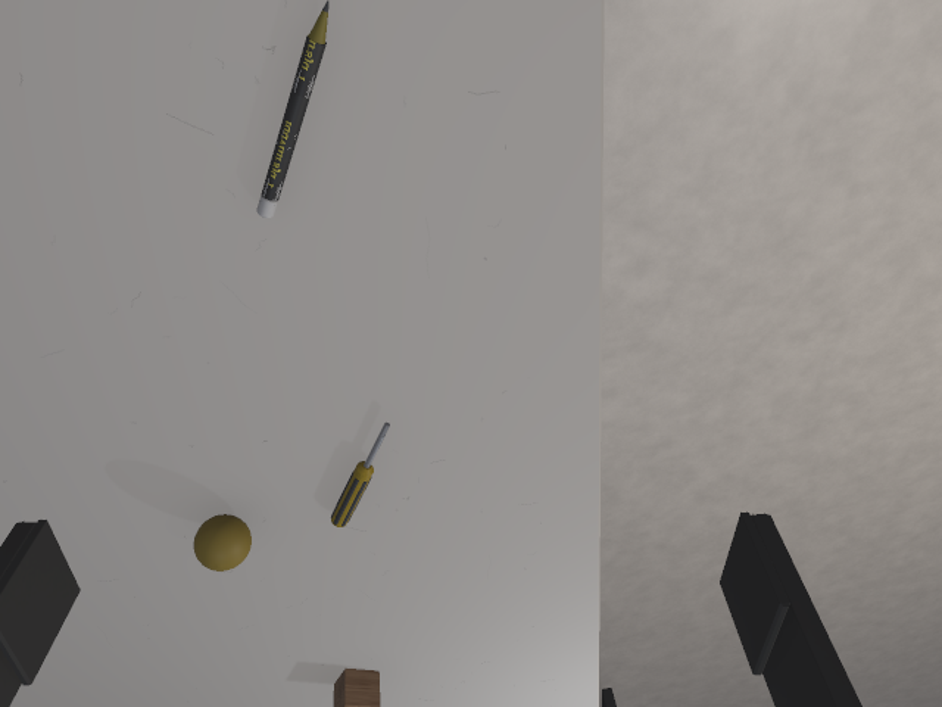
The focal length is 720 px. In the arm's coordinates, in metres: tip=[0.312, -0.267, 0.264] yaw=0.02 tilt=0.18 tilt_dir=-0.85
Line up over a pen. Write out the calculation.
Pen: at (293, 115)
Spot straight below the gripper: (363, 10)
Offset right in the image ≈ -0.036 m
Offset up in the image ≈ -0.041 m
Image right, in the arm's axes = (cos(yaw), sin(yaw)) = (cos(0.02), sin(0.02)) = (1.000, 0.020)
Image up, in the arm's axes = (-sin(yaw), cos(yaw)) = (-0.020, 1.000)
Move = offset right · image right + offset up · image up = -0.036 · (1.000, 0.020) + (-0.041) · (-0.020, 1.000) = (-0.035, -0.042) m
New position = tip + move = (0.312, -0.267) + (-0.035, -0.042) = (0.277, -0.309) m
Distance to move = √((-0.035)² + (-0.042)²) = 0.055 m
Lined up already (within 0.02 m)? 0.055 ≥ 0.02, so no
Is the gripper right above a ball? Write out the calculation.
Ball: at (222, 542)
Spot straight below the gripper: (363, 10)
Offset right in the image ≈ -0.130 m
Offset up in the image ≈ -0.335 m
Image right, in the arm's axes = (cos(yaw), sin(yaw)) = (cos(0.02), sin(0.02)) = (1.000, 0.020)
Image up, in the arm's axes = (-sin(yaw), cos(yaw)) = (-0.020, 1.000)
Move = offset right · image right + offset up · image up = -0.130 · (1.000, 0.020) + (-0.335) · (-0.020, 1.000) = (-0.123, -0.338) m
New position = tip + move = (0.312, -0.267) + (-0.123, -0.338) = (0.189, -0.605) m
Distance to move = √((-0.123)² + (-0.338)²) = 0.360 m
Lined up (within 0.02 m)? 0.360 ≥ 0.02, so no
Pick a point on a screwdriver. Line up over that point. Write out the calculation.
Screwdriver: at (356, 485)
Spot straight below the gripper: (363, 10)
Offset right in the image ≈ -0.034 m
Offset up in the image ≈ -0.310 m
Image right, in the arm's axes = (cos(yaw), sin(yaw)) = (cos(0.02), sin(0.02)) = (1.000, 0.020)
Image up, in the arm's axes = (-sin(yaw), cos(yaw)) = (-0.020, 1.000)
Move = offset right · image right + offset up · image up = -0.034 · (1.000, 0.020) + (-0.310) · (-0.020, 1.000) = (-0.028, -0.311) m
New position = tip + move = (0.312, -0.267) + (-0.028, -0.311) = (0.284, -0.578) m
Distance to move = √((-0.028)² + (-0.311)²) = 0.312 m
Lined up already (within 0.02 m)? 0.312 ≥ 0.02, so no
